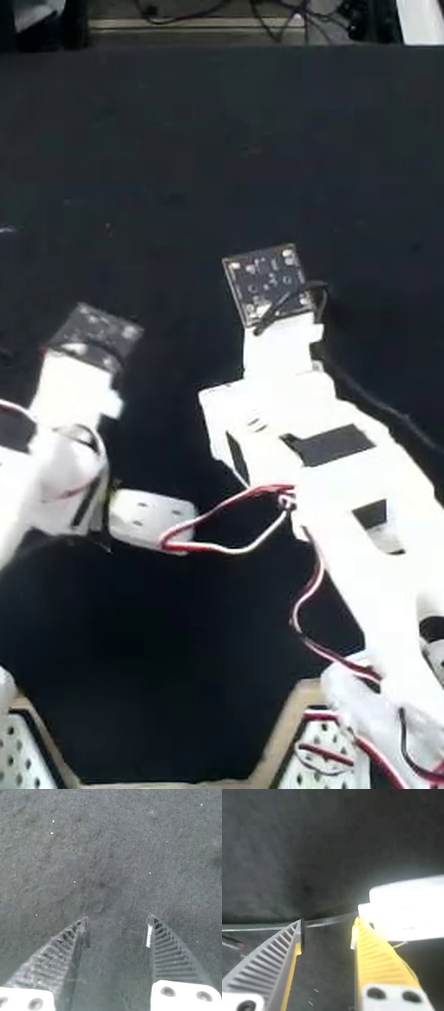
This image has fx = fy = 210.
Estimate depth: the white outlet block at pixel x=420, y=907.
Answer: 11.3 cm.
is the camera less than 27 cm away from the spot at x=423, y=866
Answer: Yep.
I want to know how far the spot at x=237, y=947 is from the camera.
Answer: 13.4 cm.
Judging from the image, how far is the white outlet block at pixel x=420, y=907 from the spot at x=246, y=945?
Answer: 10.6 cm.
What's the distance between the spot at x=423, y=866 and the spot at x=430, y=963?
Answer: 6.7 cm.
Given the spot at x=430, y=963 and the spot at x=302, y=862, return the one farther from the camera.
Answer: The spot at x=430, y=963.
Depth estimate for the spot at x=246, y=945, please.
Answer: 13.4 cm.
Need depth of the spot at x=394, y=871 from the camera.
Answer: 12.5 cm.
